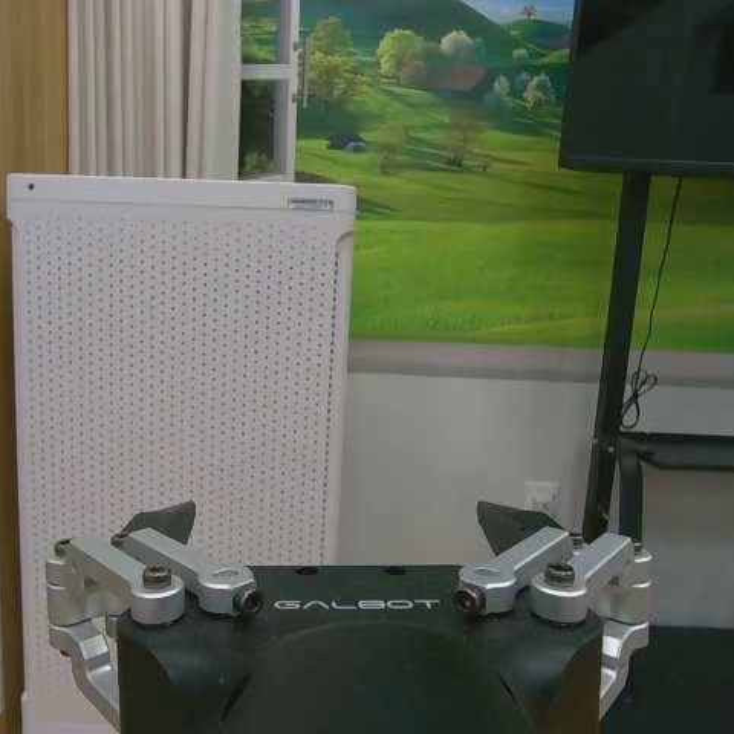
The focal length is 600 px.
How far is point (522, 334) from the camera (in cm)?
146.8
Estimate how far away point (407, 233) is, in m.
1.445
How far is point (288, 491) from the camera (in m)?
1.014
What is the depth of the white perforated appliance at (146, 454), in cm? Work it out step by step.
Actual size ≈ 55.2 cm
Opposite edges: (19, 454), (340, 454)
Apparent size = 340 - 19 = 321 px
Distance from the camera = focal length · actual size / apparent size = 600 · 55.2 / 321 = 103.2 cm
